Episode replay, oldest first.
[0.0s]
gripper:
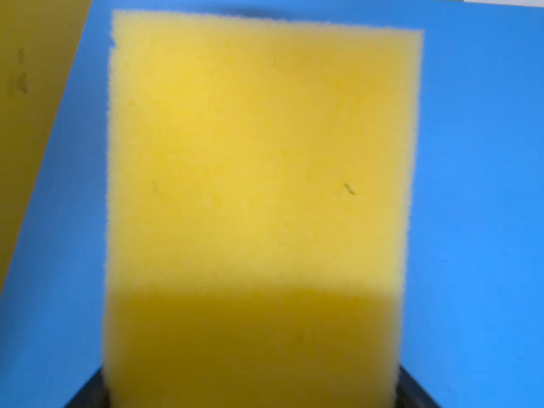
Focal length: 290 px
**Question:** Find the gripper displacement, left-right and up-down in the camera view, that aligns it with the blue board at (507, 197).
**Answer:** 104 mm right; 31 mm up

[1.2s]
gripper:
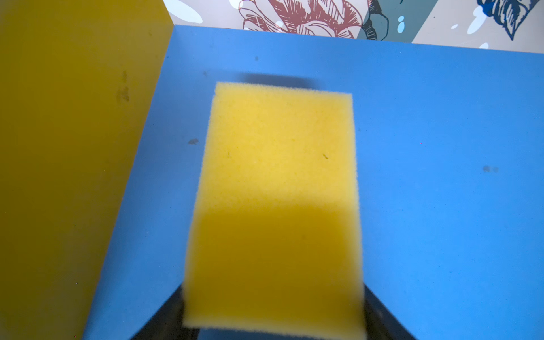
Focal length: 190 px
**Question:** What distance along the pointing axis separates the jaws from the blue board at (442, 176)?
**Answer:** about 39 mm

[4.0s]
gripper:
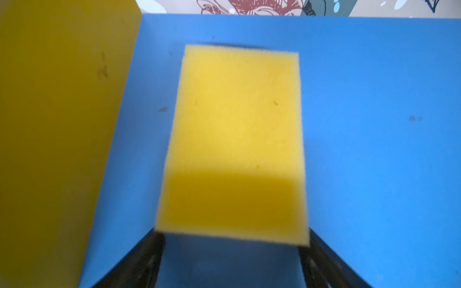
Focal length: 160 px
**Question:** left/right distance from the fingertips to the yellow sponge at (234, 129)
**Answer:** 4 mm right

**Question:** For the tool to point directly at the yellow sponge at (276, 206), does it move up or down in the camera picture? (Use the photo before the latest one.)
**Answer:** up

